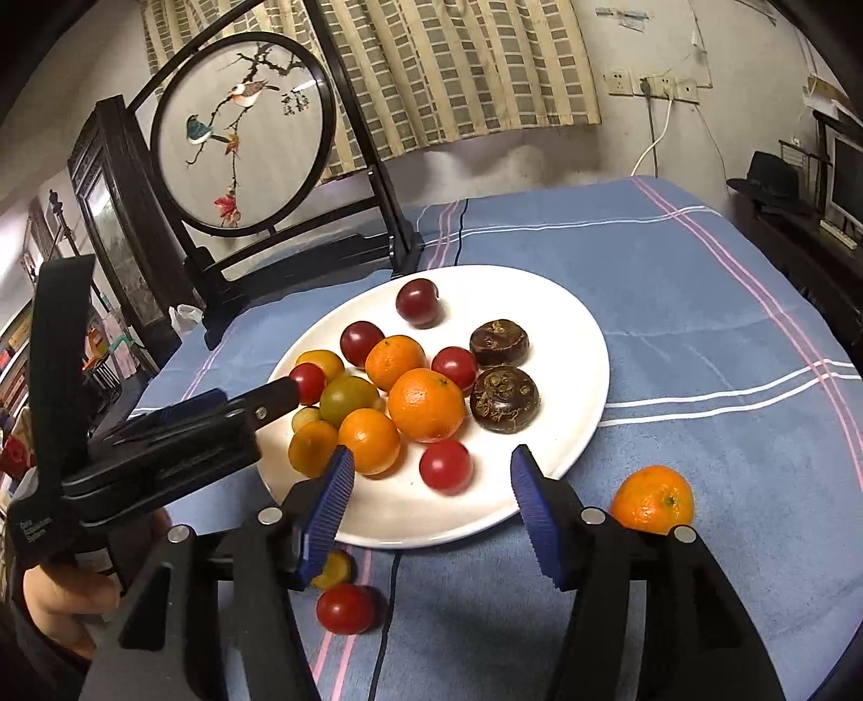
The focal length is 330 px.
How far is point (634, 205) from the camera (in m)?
0.389
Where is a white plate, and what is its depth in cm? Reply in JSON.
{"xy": [391, 512], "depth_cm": 17.6}
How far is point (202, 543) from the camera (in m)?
0.063
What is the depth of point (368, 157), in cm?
32.2
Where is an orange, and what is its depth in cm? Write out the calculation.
Position in the image: (426, 405)
Endpoints: (394, 384), (457, 428)
Span in pixels = sqrt((457 - 394)^2 + (428 - 384)^2) = 77 px
Actual span ≈ 4.4 cm
Distance from the camera = focal length * actual span / span in pixels = 330 * 4.4 / 77 = 18.9 cm
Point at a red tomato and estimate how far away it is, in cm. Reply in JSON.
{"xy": [346, 607], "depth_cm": 12.4}
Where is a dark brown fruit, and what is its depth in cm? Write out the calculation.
Position in the image: (505, 398)
Endpoints: (471, 392), (538, 406)
Span in pixels = sqrt((538 - 471)^2 + (406 - 392)^2) = 68 px
Actual span ≈ 4.1 cm
Distance from the camera = focal length * actual span / span in pixels = 330 * 4.1 / 68 = 19.9 cm
